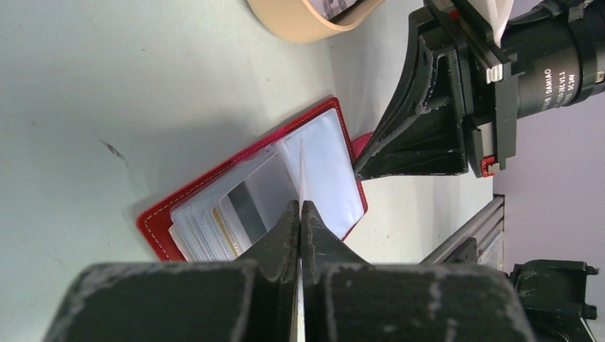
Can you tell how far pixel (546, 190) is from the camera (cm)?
Around 57.7 cm.
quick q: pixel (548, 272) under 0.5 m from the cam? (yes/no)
Yes.
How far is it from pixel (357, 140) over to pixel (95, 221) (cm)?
Around 19.1 cm.
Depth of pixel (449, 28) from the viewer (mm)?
Around 152 mm.
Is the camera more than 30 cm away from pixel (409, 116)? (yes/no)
No.
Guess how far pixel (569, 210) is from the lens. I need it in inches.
Around 21.9 in.
